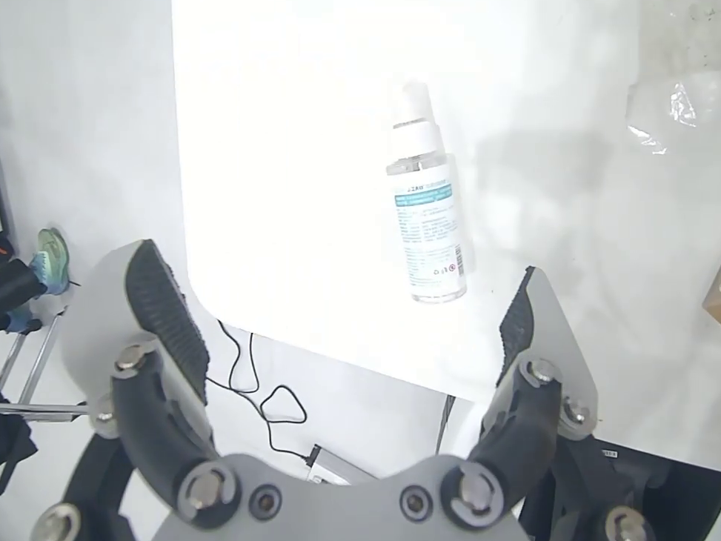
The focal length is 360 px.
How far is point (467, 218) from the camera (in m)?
0.245
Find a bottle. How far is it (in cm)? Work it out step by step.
Position in the image: (421, 185)
Edge pixels: (401, 89), (444, 302)
Apparent size = √((444 - 401)² + (302 - 89)²) = 217 px
Physical size ≈ 13.5 cm
Depth = focal length × physical size / apparent size = 360 × 13.5 / 217 = 22.4 cm
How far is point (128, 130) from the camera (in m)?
1.073
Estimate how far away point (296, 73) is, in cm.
25.0
